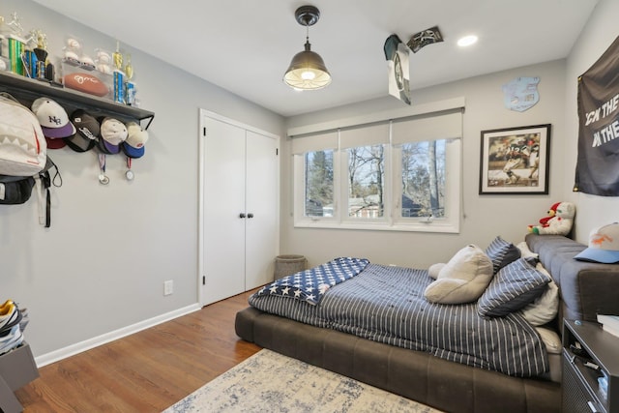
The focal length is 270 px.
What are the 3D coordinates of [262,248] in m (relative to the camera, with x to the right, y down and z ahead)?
(-0.66, 0.59, 3.86)

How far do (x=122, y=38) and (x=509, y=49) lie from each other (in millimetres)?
3305

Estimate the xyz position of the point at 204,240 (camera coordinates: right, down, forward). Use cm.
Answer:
(-116, 37, 301)

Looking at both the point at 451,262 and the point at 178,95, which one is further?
the point at 178,95

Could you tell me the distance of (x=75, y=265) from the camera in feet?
6.78

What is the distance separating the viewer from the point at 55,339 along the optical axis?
1964 millimetres

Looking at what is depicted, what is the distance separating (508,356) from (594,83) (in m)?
1.82

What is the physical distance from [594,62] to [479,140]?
105 centimetres

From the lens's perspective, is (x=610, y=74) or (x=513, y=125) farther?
(x=513, y=125)

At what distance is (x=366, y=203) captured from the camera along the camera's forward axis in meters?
3.64

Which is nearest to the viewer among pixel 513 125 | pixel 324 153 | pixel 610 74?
pixel 610 74

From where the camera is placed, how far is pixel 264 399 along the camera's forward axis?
1569mm

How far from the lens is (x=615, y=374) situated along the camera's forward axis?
84 centimetres

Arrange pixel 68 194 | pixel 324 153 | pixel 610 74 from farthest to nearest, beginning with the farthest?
pixel 324 153
pixel 68 194
pixel 610 74

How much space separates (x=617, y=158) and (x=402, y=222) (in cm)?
200

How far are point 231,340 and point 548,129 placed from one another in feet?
11.3

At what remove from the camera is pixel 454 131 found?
2.98 metres

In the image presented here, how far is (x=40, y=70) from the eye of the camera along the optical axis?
1.75 metres

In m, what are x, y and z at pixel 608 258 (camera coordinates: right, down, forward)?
(1.37, 0.24, 1.25)

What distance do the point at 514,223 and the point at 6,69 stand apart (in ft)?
13.6

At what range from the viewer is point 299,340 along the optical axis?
6.41 ft

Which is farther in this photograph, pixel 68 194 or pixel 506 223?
pixel 506 223

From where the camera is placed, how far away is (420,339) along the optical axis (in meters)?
1.65
